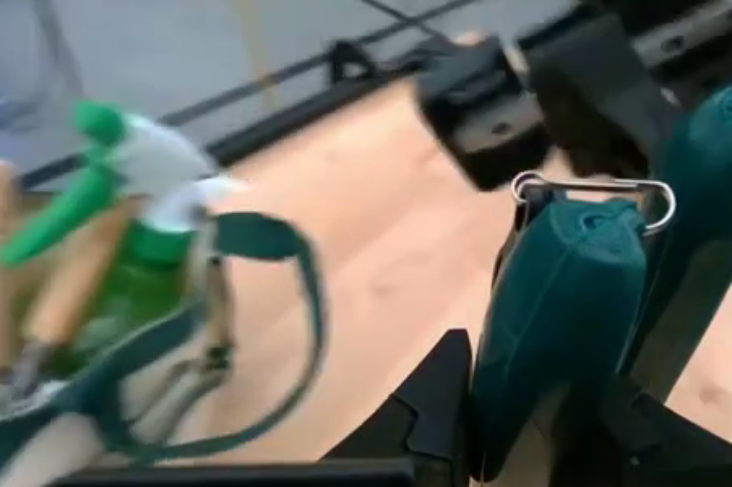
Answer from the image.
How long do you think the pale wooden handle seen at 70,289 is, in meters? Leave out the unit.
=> 0.067
